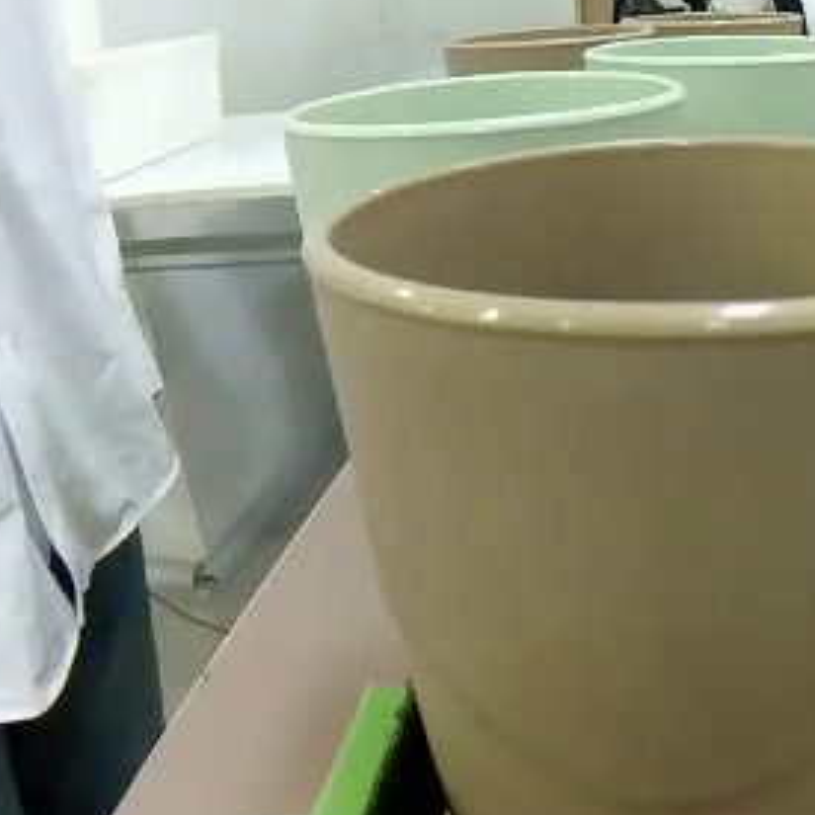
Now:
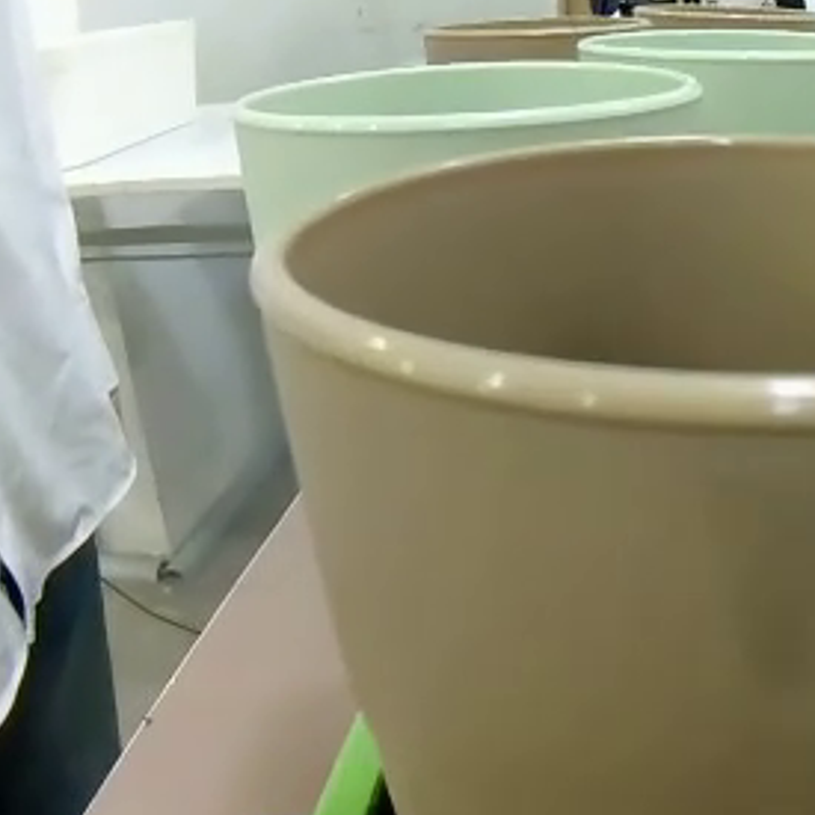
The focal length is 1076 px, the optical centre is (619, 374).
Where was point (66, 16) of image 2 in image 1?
[91, 32]
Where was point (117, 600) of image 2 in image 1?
[156, 600]
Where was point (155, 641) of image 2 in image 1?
[190, 641]
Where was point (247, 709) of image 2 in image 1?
[297, 661]
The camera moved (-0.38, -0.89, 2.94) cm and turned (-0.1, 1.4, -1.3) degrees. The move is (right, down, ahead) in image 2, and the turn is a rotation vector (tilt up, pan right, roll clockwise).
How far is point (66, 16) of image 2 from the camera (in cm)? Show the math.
Same point in image 1: (91, 32)
Lens distortion: too large to triangulate
Estimated depth ≈ 166.5 cm
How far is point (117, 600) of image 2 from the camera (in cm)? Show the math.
Same point in image 1: (156, 600)
Lens distortion: too large to triangulate
Estimated depth ≈ 188.2 cm
